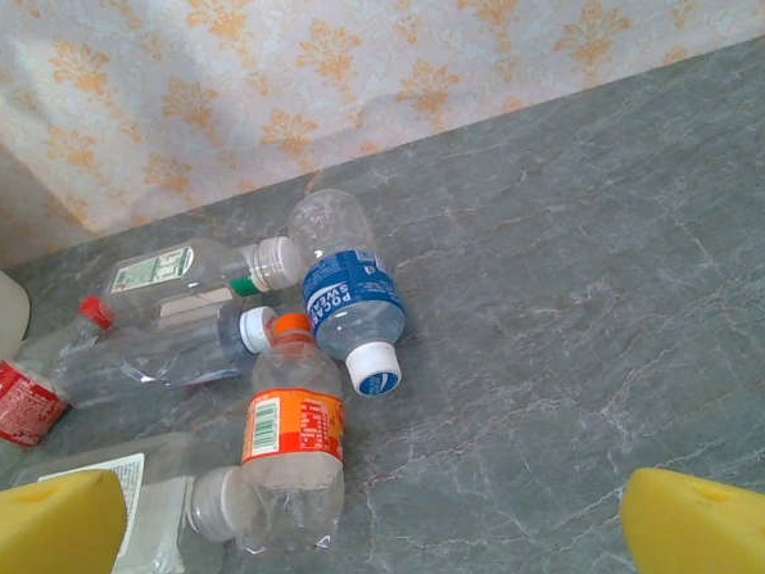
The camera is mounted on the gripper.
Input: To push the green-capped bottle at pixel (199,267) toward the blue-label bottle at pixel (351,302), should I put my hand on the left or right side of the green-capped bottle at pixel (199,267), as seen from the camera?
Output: Left.
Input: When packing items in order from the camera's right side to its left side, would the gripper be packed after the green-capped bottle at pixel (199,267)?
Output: No.
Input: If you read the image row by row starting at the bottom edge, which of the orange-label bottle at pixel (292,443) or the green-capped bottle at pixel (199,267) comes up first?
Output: The orange-label bottle.
